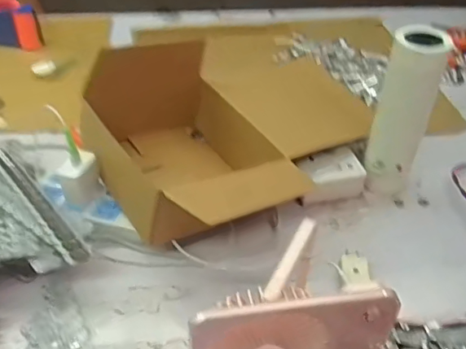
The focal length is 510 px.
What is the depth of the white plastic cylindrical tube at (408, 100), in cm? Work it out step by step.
Opposite edges: (429, 25), (375, 194)
Physical size ≈ 22.1 cm
Size in pixels = √((429 - 375)² + (194 - 25)²) = 177 px
Depth = focal length · physical size / size in pixels = 510 · 22.1 / 177 = 63.7 cm
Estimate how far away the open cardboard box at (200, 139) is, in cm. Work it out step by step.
Opposite edges: (115, 47), (233, 221)
Physical size ≈ 26.1 cm
Size in pixels = √((233 - 115)² + (221 - 47)²) = 210 px
Depth = focal length · physical size / size in pixels = 510 · 26.1 / 210 = 63.4 cm
